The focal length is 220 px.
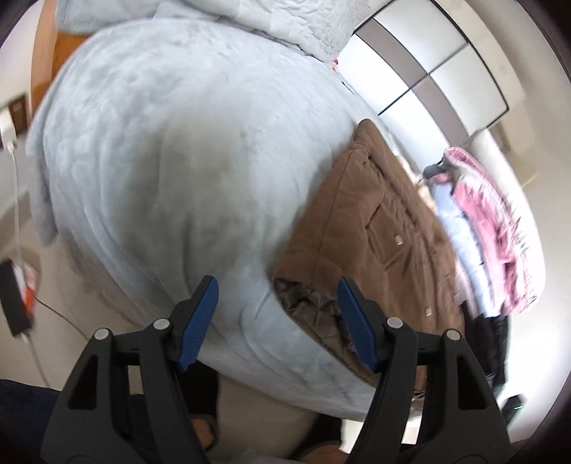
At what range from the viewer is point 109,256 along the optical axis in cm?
13.1

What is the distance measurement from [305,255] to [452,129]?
8.762 ft

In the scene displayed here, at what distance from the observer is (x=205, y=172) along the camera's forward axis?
15.9 centimetres

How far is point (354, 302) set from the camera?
8.9 centimetres

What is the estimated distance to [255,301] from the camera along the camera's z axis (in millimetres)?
161

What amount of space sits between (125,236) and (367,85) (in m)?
2.464

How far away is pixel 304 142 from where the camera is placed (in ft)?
0.943

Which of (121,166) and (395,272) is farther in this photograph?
(395,272)

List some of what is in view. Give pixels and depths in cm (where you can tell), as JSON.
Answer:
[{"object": "quilted pillow", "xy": [285, 25]}, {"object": "pale blue fleece blanket", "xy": [160, 160], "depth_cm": 13.9}]

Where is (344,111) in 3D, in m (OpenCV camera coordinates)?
(0.204, -0.344, 0.575)

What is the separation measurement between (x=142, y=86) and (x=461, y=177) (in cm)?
94.6

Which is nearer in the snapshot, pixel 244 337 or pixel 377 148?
pixel 244 337

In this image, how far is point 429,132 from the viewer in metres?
1.808

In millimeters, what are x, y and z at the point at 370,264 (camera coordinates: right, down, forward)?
(91, 39, 197)

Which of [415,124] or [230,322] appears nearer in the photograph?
[230,322]

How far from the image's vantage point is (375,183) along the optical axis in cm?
31.6

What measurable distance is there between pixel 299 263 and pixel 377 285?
0.093 metres

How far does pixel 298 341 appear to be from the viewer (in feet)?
0.591
